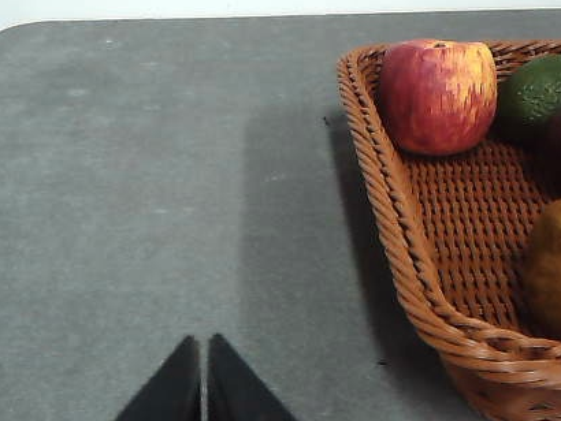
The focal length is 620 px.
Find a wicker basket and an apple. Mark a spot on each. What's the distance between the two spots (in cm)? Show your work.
Wicker basket: at (457, 216), depth ≈ 34.2 cm
Apple: at (438, 84), depth ≈ 35.9 cm
Offset in the image plane ≈ 7.6 cm
Depth offset = 35.9 - 34.2 = 1.7 cm
Total distance = sqrt(offset in the image plane^2 + depth offset^2) = sqrt(7.6^2 + 1.7^2) = 7.8 cm
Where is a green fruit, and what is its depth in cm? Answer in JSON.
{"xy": [552, 81], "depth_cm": 37.2}
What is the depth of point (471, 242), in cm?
32.3
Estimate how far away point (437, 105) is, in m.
0.36
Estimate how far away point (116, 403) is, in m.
0.26
